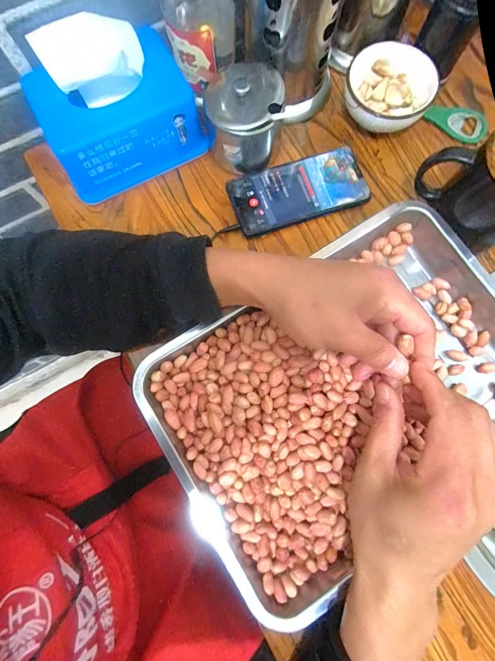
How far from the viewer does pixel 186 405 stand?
30.1 centimetres

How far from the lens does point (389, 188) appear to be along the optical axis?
1.216 ft

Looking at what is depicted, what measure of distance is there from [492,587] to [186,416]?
316 millimetres

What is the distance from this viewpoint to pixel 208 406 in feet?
0.96

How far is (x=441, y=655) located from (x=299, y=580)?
14.9 centimetres

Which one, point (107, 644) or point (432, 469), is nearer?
point (432, 469)

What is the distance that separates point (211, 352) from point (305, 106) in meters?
0.32

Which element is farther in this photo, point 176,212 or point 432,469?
point 176,212

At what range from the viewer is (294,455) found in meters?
0.28

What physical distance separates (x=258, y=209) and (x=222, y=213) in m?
0.04

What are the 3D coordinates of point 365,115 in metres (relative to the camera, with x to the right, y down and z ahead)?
(0.130, -0.237, 0.350)

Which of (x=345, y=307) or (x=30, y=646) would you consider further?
(x=30, y=646)

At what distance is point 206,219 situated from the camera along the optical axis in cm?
36.1

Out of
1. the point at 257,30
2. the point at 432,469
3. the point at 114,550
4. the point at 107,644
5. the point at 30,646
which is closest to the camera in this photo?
the point at 432,469

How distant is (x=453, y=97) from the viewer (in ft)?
1.29

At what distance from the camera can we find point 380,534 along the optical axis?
200 mm

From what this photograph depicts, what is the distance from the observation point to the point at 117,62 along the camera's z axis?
0.30 meters

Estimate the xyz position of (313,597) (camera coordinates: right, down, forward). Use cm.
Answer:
(5.5, 21.9, 26.1)

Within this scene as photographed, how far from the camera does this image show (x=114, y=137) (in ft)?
1.00

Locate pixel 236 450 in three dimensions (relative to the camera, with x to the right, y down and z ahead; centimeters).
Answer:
(-1.0, 10.8, 28.5)

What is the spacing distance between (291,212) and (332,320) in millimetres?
182

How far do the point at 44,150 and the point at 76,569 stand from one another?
49.1 centimetres

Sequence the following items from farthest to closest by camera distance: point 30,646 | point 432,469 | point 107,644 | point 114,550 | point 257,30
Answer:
point 114,550
point 107,644
point 257,30
point 30,646
point 432,469
